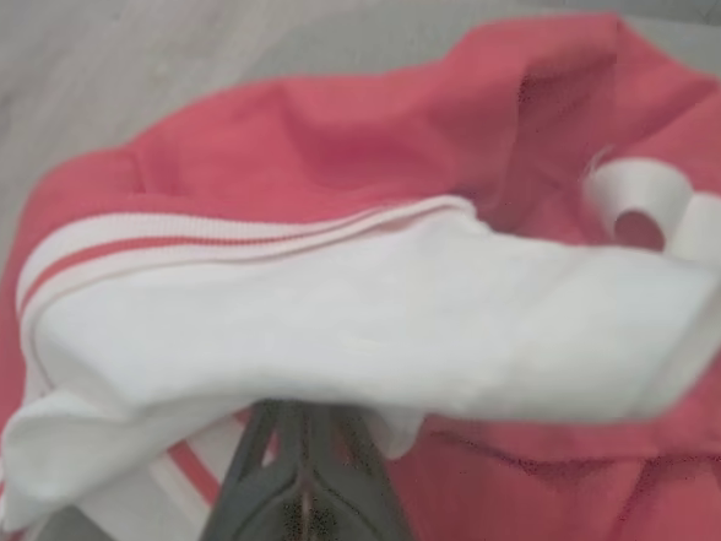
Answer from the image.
### Which of pixel (700, 415) and pixel (90, 295) is at the greater distance from the camera?
[A] pixel (700, 415)
[B] pixel (90, 295)
A

### Which of pixel (570, 75) and pixel (413, 130) is at the greater distance from the camera?
[A] pixel (413, 130)
[B] pixel (570, 75)
B

### Which of pixel (363, 26) and pixel (15, 122) is at the greater distance from the camera?
[A] pixel (15, 122)
[B] pixel (363, 26)
A

### How much distance separates the camera from pixel (162, 264)?
[A] 52 mm
[B] 108 mm
B

